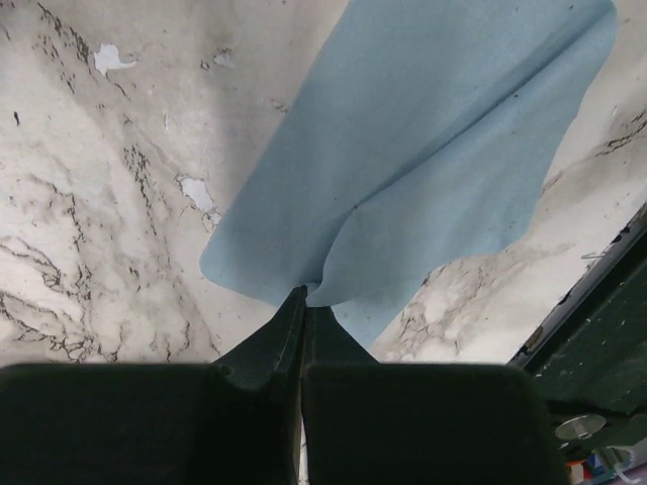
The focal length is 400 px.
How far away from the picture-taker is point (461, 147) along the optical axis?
0.384 feet

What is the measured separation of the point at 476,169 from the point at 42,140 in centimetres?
12.5

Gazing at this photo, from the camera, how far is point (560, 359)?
0.671ft

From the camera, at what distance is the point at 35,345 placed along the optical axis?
0.525 feet

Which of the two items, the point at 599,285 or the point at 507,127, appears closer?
the point at 507,127

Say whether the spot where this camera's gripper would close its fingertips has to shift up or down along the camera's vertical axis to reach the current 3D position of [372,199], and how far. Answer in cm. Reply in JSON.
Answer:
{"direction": "up", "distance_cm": 3.4}

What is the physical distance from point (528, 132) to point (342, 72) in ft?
0.193

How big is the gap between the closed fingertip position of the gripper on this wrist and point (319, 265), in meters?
0.013

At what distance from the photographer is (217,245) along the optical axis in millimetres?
135

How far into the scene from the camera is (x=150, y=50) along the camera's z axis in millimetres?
95

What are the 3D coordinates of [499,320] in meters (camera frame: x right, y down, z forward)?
(0.078, 0.033, 0.177)

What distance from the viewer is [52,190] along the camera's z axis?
0.383 ft

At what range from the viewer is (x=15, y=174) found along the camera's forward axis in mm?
113

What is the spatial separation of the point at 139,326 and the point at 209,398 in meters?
0.139

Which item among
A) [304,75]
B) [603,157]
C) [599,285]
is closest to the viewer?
[304,75]

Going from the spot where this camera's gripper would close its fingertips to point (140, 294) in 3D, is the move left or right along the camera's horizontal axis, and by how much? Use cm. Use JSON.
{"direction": "left", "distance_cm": 6.3}

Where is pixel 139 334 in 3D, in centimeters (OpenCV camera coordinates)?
(-7.7, 3.6, 16.2)

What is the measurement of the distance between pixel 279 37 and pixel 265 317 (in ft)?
0.341

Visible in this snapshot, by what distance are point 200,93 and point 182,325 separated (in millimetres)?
96

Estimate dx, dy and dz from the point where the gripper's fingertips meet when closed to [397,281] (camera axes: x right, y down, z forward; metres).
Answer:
(0.034, -0.006, 0.003)

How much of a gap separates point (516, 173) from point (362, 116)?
2.13 inches

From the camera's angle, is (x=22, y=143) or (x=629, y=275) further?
(x=629, y=275)

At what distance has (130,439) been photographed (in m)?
0.030

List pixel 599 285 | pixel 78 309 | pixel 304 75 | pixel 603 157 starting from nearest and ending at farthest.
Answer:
pixel 304 75
pixel 603 157
pixel 78 309
pixel 599 285

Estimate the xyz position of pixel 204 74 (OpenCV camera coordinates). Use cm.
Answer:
(-3.1, -4.4, 10.0)

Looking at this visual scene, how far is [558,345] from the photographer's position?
199 millimetres

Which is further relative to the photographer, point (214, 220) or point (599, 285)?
point (599, 285)
